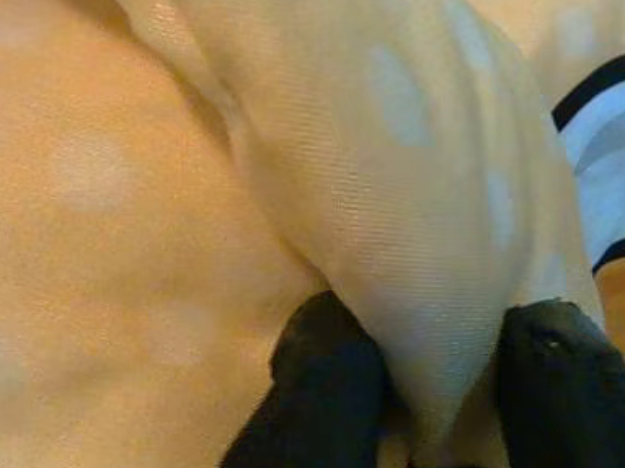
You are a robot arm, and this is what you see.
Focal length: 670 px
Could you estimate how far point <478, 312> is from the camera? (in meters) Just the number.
0.084
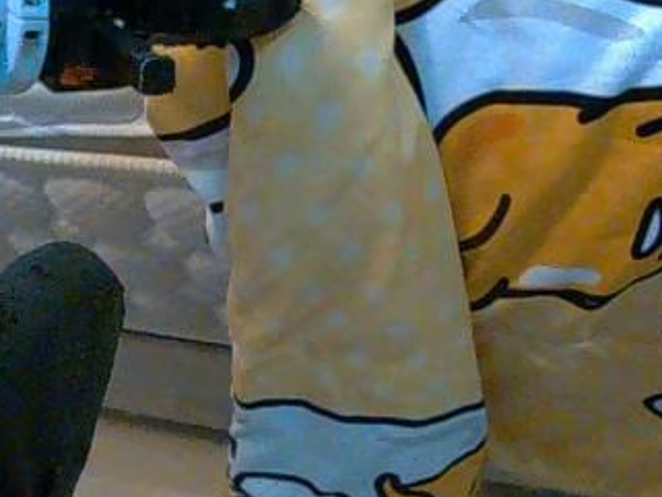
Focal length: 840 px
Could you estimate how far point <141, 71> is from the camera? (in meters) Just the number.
0.254
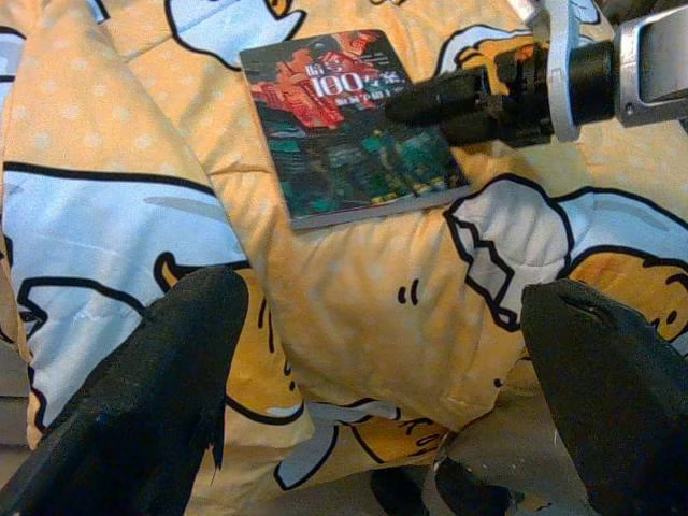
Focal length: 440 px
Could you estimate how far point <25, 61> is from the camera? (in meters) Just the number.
0.288
